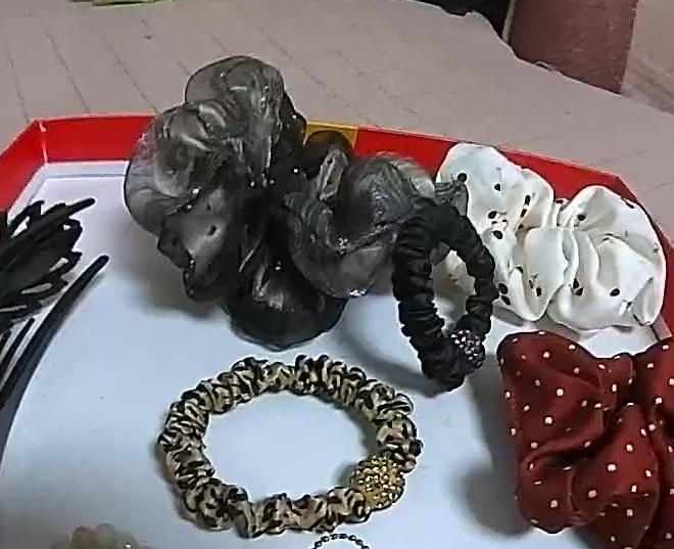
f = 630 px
1. Please compute the straight-line distance between the grey scrunchie at pixel <240, 200> and the red dotted scrunchie at pixel <650, 446>. I need it in centimeters.
12.3 centimetres
2. Point <645, 35> to the leopard scrunchie at pixel <283, 446>, how far in centimeters?
52.8 centimetres
3. At what distance from the camera does point <254, 540> appear in centimeters?
13.6 centimetres
4. closer to camera: the white scrunchie at pixel <558, 241> or the red dotted scrunchie at pixel <650, 446>?
the red dotted scrunchie
5. Give me the range from the camera to the leopard scrunchie at pixel <283, 446>. I need it in centimeters.
15.6 centimetres
6. Determine whether the grey scrunchie at pixel <240, 200> or point <645, 35> is closer to the camera.
the grey scrunchie at pixel <240, 200>
